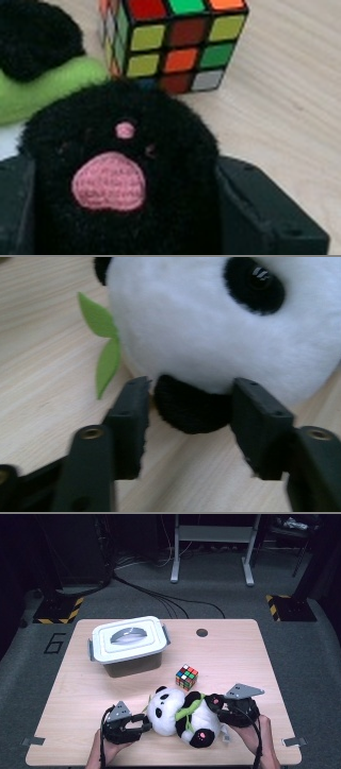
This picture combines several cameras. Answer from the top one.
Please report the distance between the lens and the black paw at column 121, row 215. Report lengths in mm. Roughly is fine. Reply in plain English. Close to 88 millimetres.
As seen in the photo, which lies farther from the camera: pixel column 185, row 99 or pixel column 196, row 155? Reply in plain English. Pixel column 185, row 99 is farther.
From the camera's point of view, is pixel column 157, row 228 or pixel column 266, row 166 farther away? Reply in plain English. My answer is pixel column 266, row 166.
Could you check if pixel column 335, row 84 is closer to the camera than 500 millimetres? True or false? True.
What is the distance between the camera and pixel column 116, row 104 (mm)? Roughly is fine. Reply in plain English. 96 millimetres from the camera.
